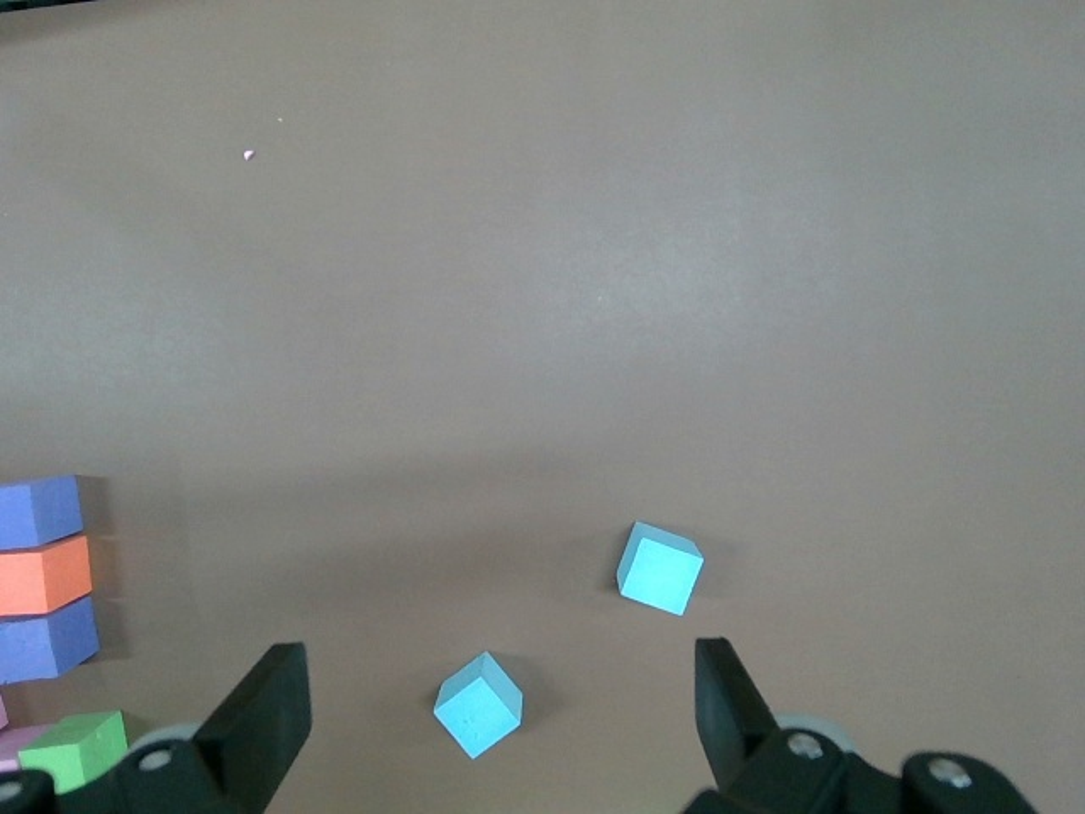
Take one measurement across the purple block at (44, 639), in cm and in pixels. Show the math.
True span ≈ 6.0 cm
Opposite edges: (38, 615), (55, 676)
Apparent span = √((55 − 38)² + (676 − 615)²) = 63 px
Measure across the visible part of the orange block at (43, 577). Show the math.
True span ≈ 6.3 cm
Opposite edges: (40, 546), (47, 612)
Apparent span = √((47 − 40)² + (612 − 546)²) = 66 px
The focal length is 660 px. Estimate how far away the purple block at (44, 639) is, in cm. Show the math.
Depth = focal length × true span / apparent span = 660 × 6.0 / 63 = 62.9 cm
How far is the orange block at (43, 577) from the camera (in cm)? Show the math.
Depth = focal length × true span / apparent span = 660 × 6.3 / 66 = 63.0 cm
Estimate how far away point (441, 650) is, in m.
0.67
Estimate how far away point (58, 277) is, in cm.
65.0
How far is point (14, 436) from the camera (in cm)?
66.6
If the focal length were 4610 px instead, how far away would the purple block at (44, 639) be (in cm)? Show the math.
Depth = focal length × true span / apparent span = 4610 × 6.0 / 63 = 439.0 cm
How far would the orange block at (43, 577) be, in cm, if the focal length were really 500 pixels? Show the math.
Depth = focal length × true span / apparent span = 500 × 6.3 / 66 = 47.7 cm
